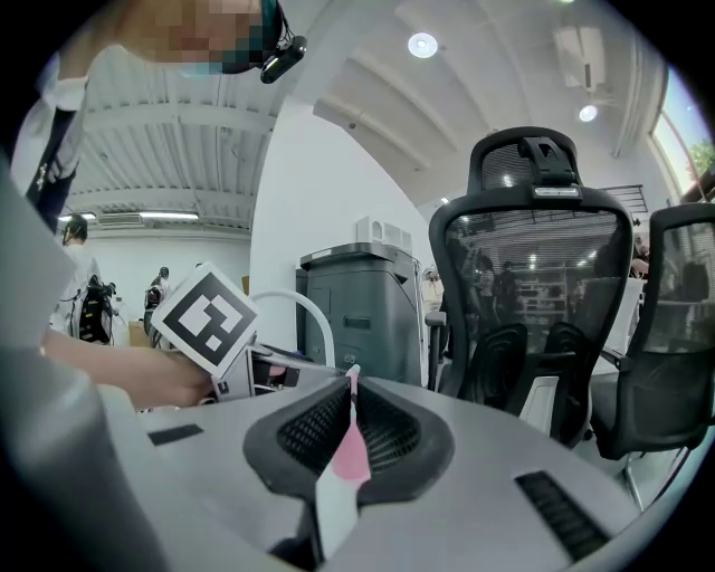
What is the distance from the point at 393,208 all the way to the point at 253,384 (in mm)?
2998

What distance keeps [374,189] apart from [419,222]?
128.6cm

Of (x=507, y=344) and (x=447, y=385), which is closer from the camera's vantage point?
(x=507, y=344)

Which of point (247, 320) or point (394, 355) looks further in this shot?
point (394, 355)

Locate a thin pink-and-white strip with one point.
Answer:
(336,493)

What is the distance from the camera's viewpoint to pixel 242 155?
4.883 ft

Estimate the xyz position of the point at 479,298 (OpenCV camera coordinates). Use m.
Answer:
(0.271, 0.020, 0.326)

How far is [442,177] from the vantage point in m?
4.553

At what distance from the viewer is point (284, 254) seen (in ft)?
2.854

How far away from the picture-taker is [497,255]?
0.285 m

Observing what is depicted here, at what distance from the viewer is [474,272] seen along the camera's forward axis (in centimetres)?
31.8

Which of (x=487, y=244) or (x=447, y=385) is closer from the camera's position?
(x=487, y=244)

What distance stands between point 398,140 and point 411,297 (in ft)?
17.371

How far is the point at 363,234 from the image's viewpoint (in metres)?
2.127

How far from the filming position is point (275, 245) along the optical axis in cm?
83.7

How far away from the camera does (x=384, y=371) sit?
24.27 inches

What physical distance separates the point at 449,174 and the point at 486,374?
6218 millimetres

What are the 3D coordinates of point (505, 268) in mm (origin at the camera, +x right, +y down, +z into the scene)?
(308, -45, 284)
